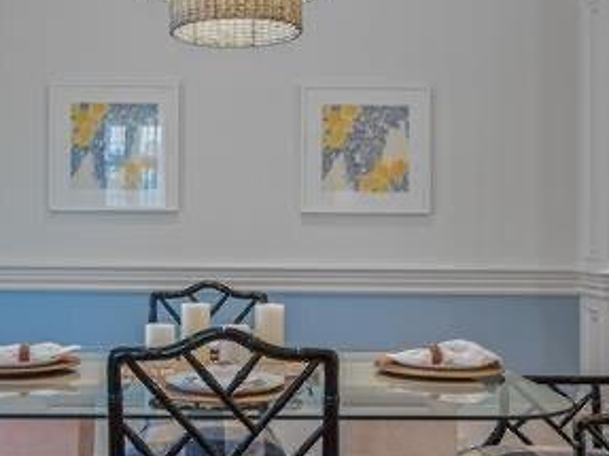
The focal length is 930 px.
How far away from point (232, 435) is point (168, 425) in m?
0.28

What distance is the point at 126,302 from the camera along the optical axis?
4088 millimetres

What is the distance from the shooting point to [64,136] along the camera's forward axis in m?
4.05

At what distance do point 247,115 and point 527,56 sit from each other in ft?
4.22

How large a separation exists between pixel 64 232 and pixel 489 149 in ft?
6.36

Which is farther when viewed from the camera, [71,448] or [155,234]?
[155,234]

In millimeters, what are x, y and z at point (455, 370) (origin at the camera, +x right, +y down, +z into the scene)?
(368, 351, 2307)

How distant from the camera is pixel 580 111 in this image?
428 cm

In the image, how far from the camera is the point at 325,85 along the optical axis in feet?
13.6

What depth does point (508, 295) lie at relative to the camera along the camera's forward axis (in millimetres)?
4245

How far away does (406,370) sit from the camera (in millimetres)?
2343

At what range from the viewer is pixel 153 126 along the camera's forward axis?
13.4 ft

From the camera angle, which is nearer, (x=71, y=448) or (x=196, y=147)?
(x=71, y=448)

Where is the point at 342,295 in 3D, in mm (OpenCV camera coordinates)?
(168, 306, 4176)

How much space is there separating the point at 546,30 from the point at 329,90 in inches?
39.9

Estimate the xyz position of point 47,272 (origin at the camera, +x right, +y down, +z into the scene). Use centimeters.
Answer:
(-114, 20, 404)

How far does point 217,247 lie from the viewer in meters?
4.13

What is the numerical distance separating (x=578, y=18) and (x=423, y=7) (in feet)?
2.29

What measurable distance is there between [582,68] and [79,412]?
312cm

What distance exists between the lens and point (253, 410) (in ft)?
6.57
